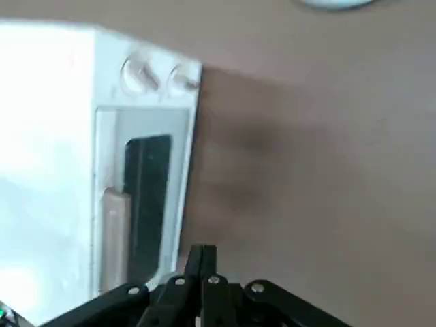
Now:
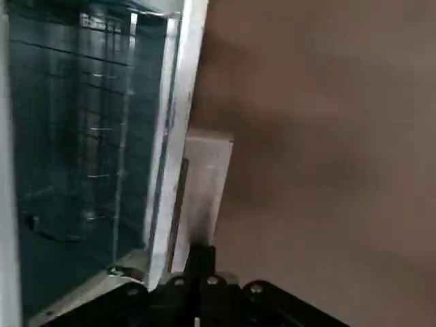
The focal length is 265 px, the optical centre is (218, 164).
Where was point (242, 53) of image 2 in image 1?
[241, 129]
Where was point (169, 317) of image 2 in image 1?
on the gripper
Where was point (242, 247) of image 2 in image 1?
[246, 264]
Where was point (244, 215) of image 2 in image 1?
[247, 241]
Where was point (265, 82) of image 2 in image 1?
[257, 149]
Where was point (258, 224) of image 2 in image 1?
[257, 247]
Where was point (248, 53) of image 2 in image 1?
[245, 130]
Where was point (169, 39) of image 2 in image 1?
[190, 124]
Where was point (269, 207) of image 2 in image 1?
[264, 234]
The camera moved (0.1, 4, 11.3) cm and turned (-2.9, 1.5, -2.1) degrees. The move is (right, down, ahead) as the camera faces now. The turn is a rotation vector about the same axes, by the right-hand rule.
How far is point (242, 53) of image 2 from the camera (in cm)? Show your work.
In image 1: (241, 129)
Lens distortion: small
With the camera's turn undone = (241, 129) rotated by (2.9, -1.5, 2.1) degrees = (236, 116)
Disparity in y = 116 - 53 = 63 px
Pixels from centre = 116 - 164 = -48 px
Depth = (focal length × move down - pixels from centre × move ahead) / disparity = (265 × 4 - (-48) × 11.3) / 63 = (1060 - (-542.4)) / 63 = 1602.4 / 63 = 25.4 cm
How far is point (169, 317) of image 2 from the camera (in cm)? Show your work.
In image 1: it moves with the camera, so can't triangulate
Depth by eye ≈ 8.3 cm
